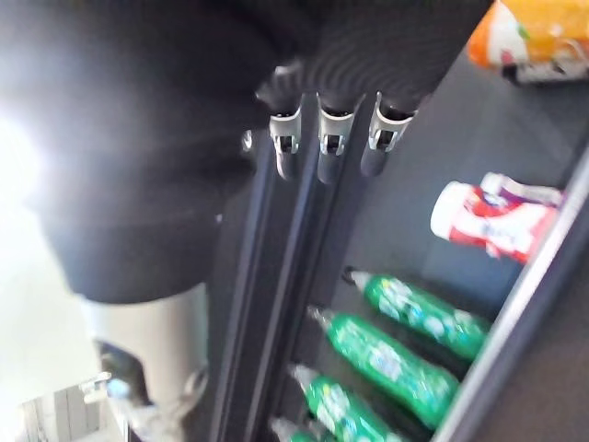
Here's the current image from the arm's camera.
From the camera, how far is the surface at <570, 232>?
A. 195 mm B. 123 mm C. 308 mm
A
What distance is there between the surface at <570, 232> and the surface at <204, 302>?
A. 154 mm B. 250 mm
B
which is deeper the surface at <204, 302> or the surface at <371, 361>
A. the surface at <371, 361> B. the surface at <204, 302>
A
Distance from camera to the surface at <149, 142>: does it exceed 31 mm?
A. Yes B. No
A
